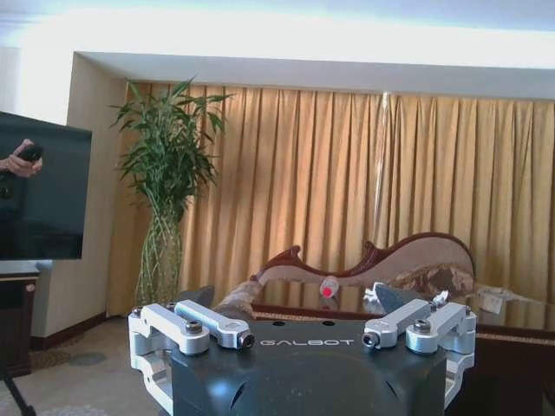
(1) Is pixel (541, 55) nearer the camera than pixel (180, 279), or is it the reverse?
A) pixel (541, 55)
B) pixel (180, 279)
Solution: A
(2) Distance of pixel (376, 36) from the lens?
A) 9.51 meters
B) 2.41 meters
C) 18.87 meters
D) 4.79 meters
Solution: B
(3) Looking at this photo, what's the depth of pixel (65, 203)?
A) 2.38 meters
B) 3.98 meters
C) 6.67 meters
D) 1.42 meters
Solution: A
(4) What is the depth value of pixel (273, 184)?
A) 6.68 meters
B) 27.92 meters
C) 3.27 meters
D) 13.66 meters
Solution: C
